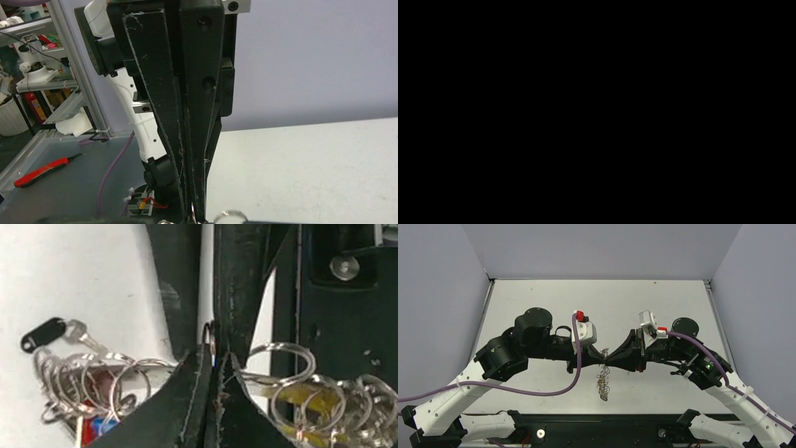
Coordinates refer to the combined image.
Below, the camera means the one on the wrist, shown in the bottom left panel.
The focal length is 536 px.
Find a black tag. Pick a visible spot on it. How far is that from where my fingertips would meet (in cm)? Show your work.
Where the fingertips would meet: pixel (212, 362), depth ~ 14.9 cm
Black tag: pixel (44, 333), depth ~ 53.4 cm
Ahead = object depth - fingertip depth = 53.4 - 14.9 = 38.5 cm
Right of the fingertips ~ -18.2 cm
Down from the fingertips ~ 1.6 cm
Total distance = sqrt(ahead**2 + right**2 + down**2) = sqrt(38.5**2 + (-18.2)**2 + 1.6**2) = 42.6 cm
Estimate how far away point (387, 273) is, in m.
0.570
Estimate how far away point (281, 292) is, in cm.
56.2
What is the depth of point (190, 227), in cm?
13.6
